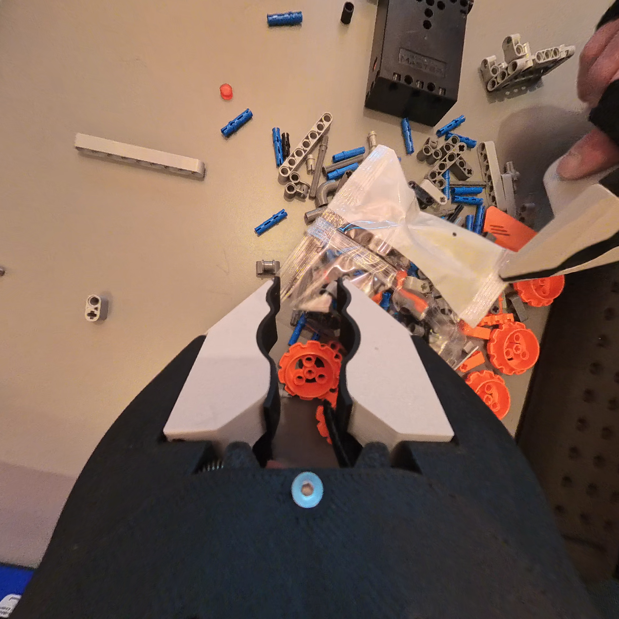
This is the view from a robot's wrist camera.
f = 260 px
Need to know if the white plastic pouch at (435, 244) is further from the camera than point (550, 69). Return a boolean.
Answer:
false
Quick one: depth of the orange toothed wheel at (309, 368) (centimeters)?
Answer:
around 16.3 centimetres
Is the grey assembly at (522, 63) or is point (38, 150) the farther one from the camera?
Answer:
the grey assembly at (522, 63)
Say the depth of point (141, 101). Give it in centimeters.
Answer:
around 16.3 centimetres
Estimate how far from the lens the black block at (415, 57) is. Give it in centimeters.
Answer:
around 16.9 centimetres
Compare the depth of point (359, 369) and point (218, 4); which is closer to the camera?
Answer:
point (359, 369)
